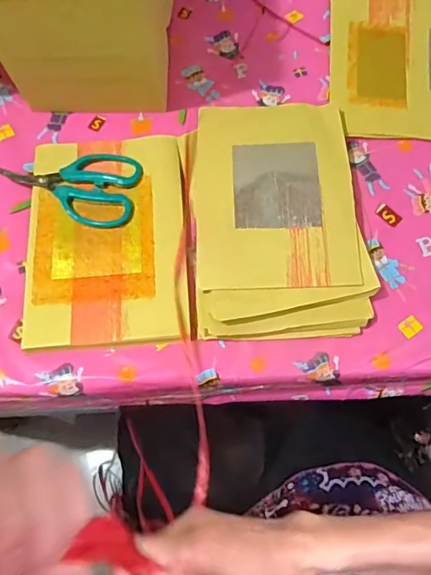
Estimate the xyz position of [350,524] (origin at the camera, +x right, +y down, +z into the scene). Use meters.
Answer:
(0.104, 0.182, 0.370)

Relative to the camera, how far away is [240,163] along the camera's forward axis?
518mm

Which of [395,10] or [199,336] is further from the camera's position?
[395,10]

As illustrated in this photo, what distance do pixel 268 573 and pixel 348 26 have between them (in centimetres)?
61.9

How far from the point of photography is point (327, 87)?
1.938 ft

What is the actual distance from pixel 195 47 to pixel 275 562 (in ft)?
1.87

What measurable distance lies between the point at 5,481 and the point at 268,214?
0.38m

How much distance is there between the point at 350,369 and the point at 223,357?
125 mm

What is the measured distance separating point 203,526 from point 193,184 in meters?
0.33

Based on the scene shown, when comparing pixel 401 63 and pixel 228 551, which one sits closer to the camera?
pixel 228 551

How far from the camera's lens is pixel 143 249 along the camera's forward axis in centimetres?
50.9

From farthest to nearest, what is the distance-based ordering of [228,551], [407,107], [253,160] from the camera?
[407,107]
[253,160]
[228,551]

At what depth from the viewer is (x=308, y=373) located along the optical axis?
0.47 meters

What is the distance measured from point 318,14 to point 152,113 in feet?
0.86

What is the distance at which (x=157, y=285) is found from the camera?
49.3cm

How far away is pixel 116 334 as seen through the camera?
477 millimetres

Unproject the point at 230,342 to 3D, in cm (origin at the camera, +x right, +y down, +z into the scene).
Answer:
(1.5, 5.4, 48.2)

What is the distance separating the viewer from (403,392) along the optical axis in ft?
1.67

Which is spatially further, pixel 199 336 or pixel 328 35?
pixel 328 35

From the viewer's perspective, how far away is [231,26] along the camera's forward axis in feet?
2.06

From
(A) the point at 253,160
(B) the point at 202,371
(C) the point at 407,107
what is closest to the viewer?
(B) the point at 202,371

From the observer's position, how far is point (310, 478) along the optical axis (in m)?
0.59

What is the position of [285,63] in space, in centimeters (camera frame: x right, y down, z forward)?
(8.9, -28.3, 60.7)
